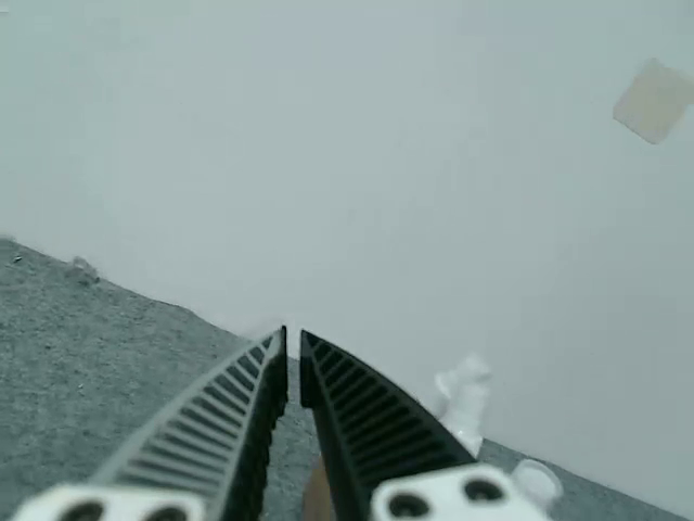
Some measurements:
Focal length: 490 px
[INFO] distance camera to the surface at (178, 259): 43.2 centimeters.
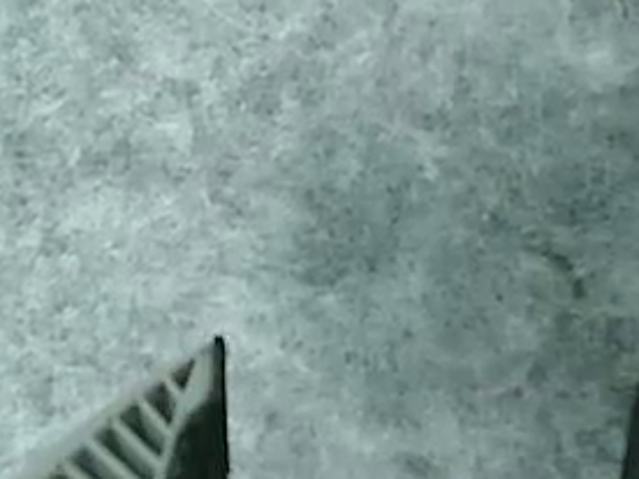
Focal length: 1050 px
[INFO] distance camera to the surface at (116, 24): 12.8 centimeters.
